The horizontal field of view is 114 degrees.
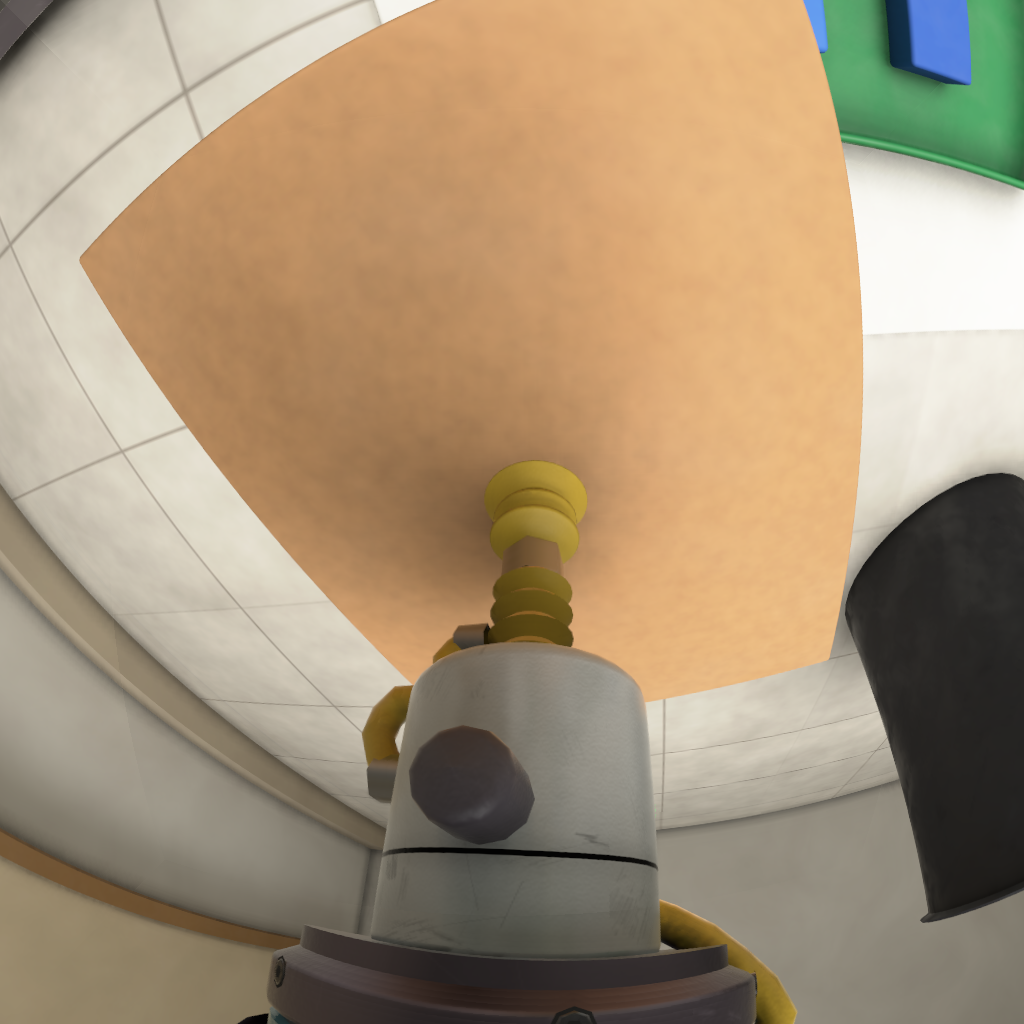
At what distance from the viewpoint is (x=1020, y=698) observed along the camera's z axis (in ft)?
0.956

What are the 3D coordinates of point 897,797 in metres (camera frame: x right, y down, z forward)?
(1.315, 0.974, 1.213)

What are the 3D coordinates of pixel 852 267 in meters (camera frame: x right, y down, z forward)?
(0.067, -0.048, 0.078)

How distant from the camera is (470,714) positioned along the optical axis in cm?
6.4

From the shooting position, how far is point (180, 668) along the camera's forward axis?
2.858ft

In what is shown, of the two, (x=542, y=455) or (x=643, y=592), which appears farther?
(x=643, y=592)

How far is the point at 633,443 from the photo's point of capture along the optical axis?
111 mm

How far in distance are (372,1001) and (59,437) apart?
0.762 m

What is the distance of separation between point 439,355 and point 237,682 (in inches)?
39.45

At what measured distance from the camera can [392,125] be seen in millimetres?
69

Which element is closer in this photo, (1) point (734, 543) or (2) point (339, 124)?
(2) point (339, 124)

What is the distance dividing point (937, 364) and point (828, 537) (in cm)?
44.1

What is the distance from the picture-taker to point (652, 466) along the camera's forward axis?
4.51 inches

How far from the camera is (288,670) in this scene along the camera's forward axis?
808 millimetres

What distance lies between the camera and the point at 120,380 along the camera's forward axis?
43.8cm

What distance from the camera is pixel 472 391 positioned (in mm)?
105

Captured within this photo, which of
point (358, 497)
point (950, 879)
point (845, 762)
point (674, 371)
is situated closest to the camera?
point (674, 371)

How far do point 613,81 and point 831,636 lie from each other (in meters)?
0.179

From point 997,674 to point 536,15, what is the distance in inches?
23.38

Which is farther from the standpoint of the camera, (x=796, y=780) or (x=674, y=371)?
(x=796, y=780)

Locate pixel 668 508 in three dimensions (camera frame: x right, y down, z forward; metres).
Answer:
(0.039, -0.001, 0.123)

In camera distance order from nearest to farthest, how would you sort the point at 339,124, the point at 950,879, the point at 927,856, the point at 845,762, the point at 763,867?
1. the point at 339,124
2. the point at 950,879
3. the point at 927,856
4. the point at 845,762
5. the point at 763,867

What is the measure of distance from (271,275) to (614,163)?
0.225ft
